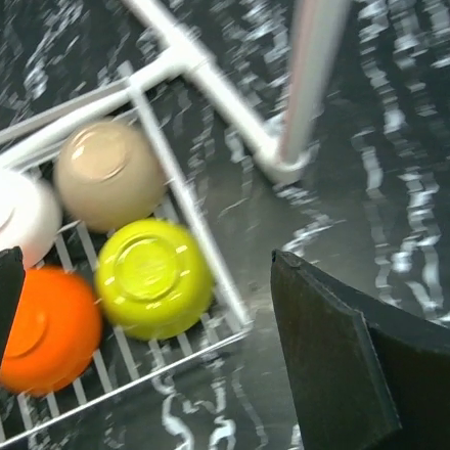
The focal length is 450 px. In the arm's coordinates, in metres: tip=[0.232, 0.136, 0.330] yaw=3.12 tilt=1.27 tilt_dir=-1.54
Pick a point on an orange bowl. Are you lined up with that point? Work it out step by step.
Orange bowl: at (55, 334)
Going straight down, the gripper lands at: (209, 345)
Gap right in the picture: about -0.120 m
Gap up in the picture: about 0.004 m
Picture right, in the arm's axes = (cos(yaw), sin(yaw)) = (cos(3.12), sin(3.12)) = (-1.000, 0.022)
Picture up, in the arm's axes = (-sin(yaw), cos(yaw)) = (-0.022, -1.000)
Move = gap right * picture right + gap up * picture up = -0.120 * (-1.000, 0.022) + 0.004 * (-0.022, -1.000) = (0.120, -0.007) m
Target = tip + move = (0.232, 0.136) + (0.120, -0.007) = (0.352, 0.129) m
Length of the move = sqrt(0.120^2 + (-0.007)^2) = 0.120 m
Lined up (within 0.02 m)? 0.120 >= 0.02, so no
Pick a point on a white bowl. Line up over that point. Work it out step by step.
White bowl: at (4, 215)
Going straight down, the gripper lands at: (209, 345)
Gap right in the picture: about -0.175 m
Gap up in the picture: about 0.112 m
Picture right, in the arm's axes = (cos(yaw), sin(yaw)) = (cos(3.12), sin(3.12)) = (-1.000, 0.022)
Picture up, in the arm's axes = (-sin(yaw), cos(yaw)) = (-0.022, -1.000)
Move = gap right * picture right + gap up * picture up = -0.175 * (-1.000, 0.022) + 0.112 * (-0.022, -1.000) = (0.173, -0.116) m
Target = tip + move = (0.232, 0.136) + (0.173, -0.116) = (0.405, 0.020) m
Length of the move = sqrt(0.173^2 + (-0.116)^2) = 0.208 m
Lined up before the move (within 0.02 m)? 0.208 >= 0.02, so no
